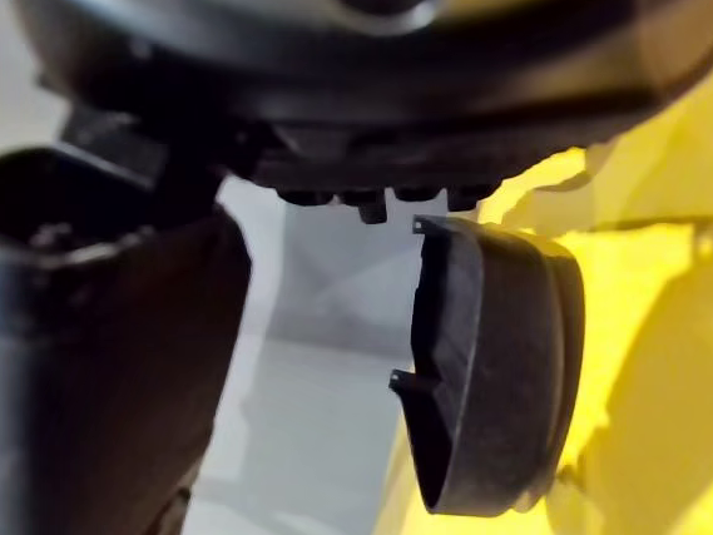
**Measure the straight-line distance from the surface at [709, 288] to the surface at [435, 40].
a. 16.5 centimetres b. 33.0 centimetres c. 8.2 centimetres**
c.

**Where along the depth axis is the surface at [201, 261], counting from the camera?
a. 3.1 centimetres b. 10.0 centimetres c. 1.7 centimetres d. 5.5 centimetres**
d.

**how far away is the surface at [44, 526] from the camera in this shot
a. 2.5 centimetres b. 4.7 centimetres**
b.

